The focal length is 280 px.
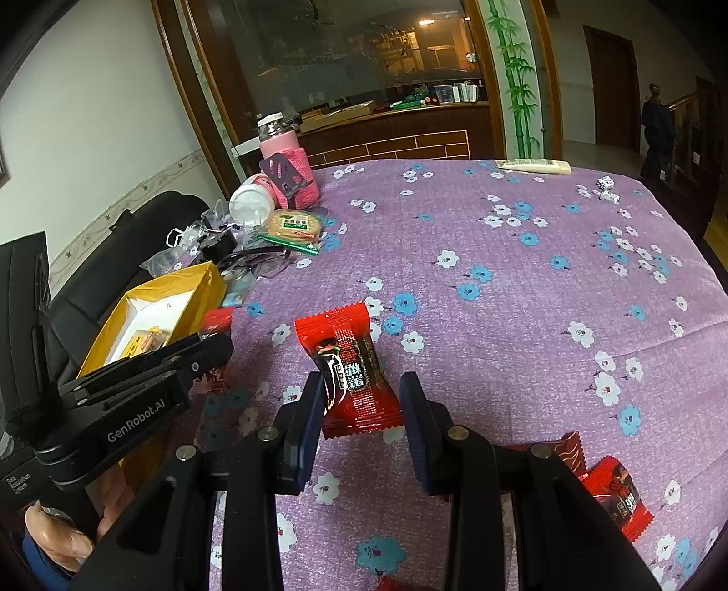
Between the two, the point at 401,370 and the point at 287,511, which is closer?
the point at 287,511

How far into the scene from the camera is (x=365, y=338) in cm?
13.2

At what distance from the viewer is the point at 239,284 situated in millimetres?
341

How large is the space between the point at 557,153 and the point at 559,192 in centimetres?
81.2

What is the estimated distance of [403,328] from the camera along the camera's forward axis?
0.23 metres

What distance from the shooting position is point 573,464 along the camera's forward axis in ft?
0.35

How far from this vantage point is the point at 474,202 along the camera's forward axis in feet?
1.12

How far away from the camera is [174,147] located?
4.062ft

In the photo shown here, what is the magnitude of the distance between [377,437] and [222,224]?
0.39 metres

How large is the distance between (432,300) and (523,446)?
14.5 cm

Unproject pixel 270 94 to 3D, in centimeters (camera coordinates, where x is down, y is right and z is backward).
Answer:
(-113.6, -49.4, -111.3)

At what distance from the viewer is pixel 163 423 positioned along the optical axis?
0.09m

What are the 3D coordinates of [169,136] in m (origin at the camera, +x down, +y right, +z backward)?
(-1.061, -1.205, -1.183)

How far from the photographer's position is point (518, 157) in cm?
97.3

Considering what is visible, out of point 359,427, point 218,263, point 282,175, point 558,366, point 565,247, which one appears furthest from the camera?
point 282,175

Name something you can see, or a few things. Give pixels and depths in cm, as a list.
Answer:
- yellow box (200, 282): 28.1 cm

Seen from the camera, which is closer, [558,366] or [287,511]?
[287,511]

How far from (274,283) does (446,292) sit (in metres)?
0.20
